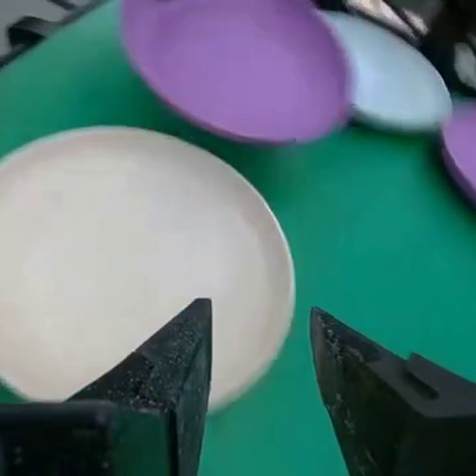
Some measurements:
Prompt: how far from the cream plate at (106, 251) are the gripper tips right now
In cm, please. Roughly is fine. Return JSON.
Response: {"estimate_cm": 19}

